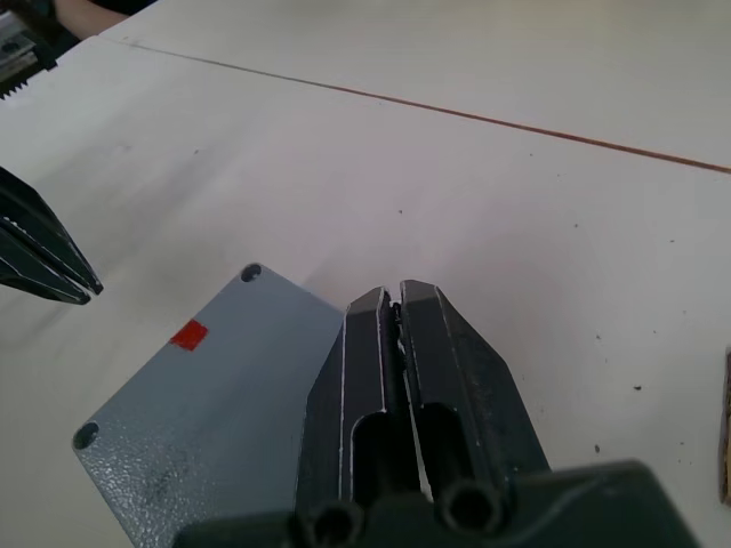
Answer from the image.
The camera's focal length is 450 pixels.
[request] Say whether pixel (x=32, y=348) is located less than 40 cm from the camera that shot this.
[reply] yes
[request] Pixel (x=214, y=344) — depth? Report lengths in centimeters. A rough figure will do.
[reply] 12
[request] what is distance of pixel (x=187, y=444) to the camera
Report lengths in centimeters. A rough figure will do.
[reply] 10
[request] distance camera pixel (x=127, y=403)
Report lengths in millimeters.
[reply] 113
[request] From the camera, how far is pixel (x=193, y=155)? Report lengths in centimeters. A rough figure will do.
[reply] 28
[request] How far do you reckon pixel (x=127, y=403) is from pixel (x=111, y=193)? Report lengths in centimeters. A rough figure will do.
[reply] 20
